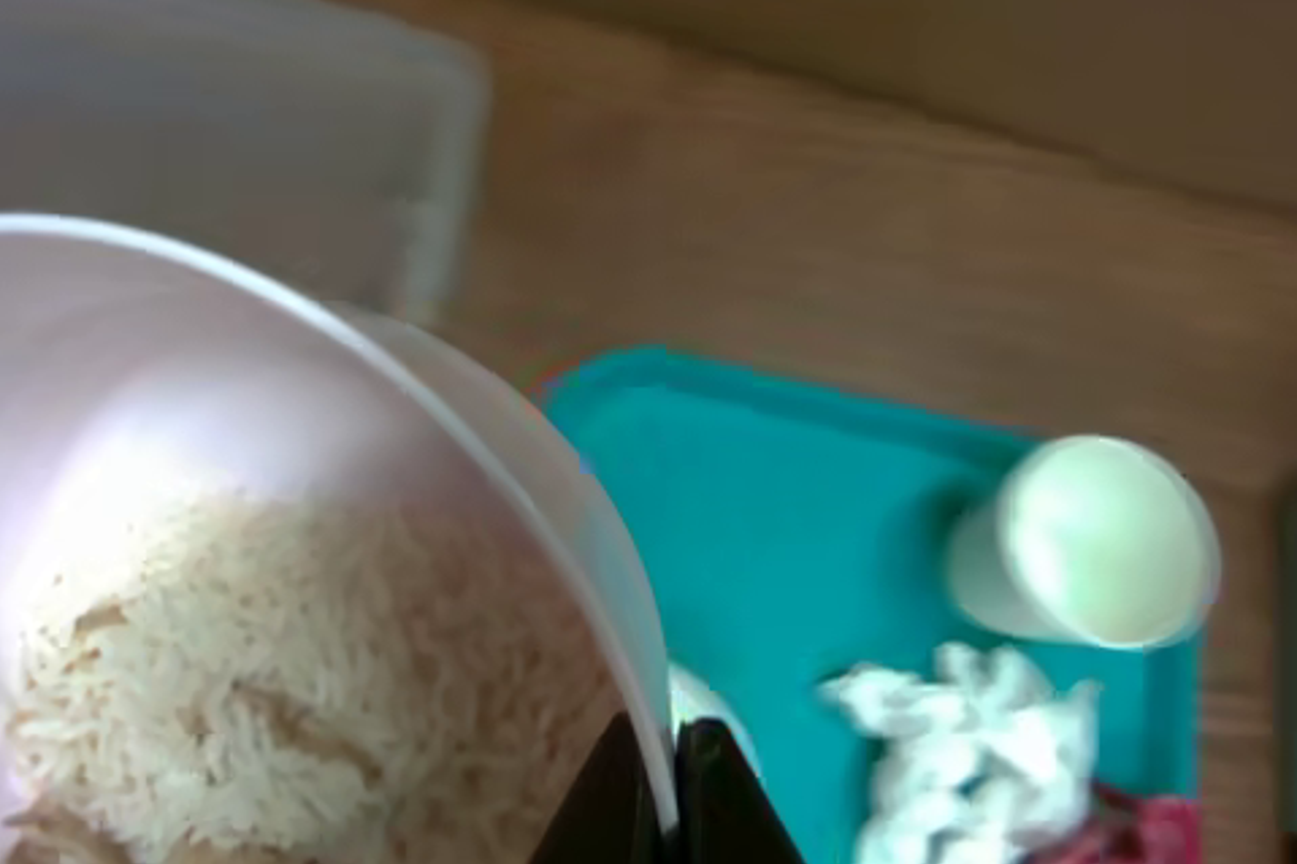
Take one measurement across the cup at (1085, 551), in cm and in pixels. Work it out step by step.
Actual span ~ 7.6 cm
Opposite edges: (1075, 641), (1098, 437)
Span in pixels = sqrt((1098 - 1075)**2 + (641 - 437)**2) = 205 px
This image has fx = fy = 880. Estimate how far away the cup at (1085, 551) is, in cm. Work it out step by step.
Depth = focal length * actual span / span in pixels = 880 * 7.6 / 205 = 32.6 cm
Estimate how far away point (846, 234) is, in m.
0.436
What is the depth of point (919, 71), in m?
0.430
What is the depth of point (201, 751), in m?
0.124
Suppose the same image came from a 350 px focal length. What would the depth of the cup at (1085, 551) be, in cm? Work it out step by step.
Depth = focal length * actual span / span in pixels = 350 * 7.6 / 205 = 13.0 cm
